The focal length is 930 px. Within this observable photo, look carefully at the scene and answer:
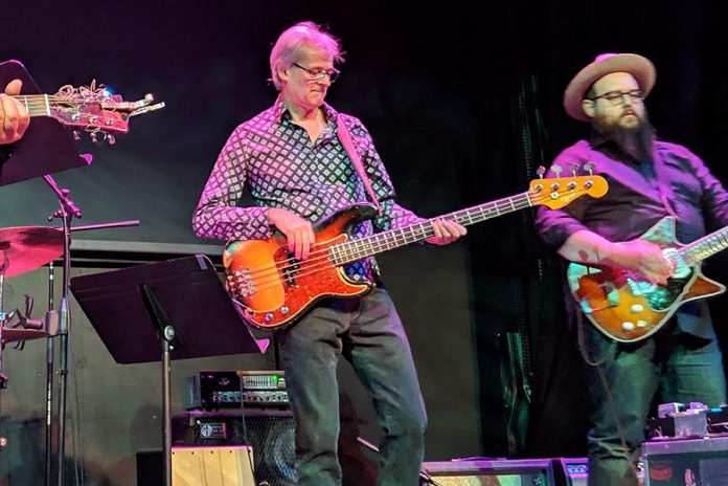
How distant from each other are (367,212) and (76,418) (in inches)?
101

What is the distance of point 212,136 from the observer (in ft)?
18.9

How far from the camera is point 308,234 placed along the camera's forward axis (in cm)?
340

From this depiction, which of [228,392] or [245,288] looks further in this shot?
[228,392]

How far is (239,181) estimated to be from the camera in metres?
3.63

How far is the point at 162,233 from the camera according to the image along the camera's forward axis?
554cm

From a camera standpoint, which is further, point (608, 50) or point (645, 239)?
point (608, 50)

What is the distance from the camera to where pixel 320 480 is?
320 centimetres

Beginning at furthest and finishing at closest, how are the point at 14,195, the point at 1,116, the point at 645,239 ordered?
the point at 14,195 → the point at 645,239 → the point at 1,116

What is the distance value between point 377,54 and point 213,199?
2.99 m

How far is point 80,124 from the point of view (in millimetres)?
3539

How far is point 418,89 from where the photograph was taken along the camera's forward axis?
20.9 feet

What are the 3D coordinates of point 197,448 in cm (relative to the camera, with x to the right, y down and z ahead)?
(-73, 90, 411)

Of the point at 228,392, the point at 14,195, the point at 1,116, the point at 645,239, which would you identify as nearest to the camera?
the point at 1,116

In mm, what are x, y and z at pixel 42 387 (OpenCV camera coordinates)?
(-1758, 786, 5105)

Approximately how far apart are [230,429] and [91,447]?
1180 mm

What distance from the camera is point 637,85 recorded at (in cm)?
397

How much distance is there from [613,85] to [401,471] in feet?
6.04

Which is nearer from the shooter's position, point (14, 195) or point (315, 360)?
point (315, 360)

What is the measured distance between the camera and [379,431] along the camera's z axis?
5.79 m

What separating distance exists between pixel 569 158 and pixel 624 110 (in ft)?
1.00

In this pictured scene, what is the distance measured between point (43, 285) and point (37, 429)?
31.2 inches

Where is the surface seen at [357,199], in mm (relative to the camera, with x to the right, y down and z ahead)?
(-27, -170, 3650)
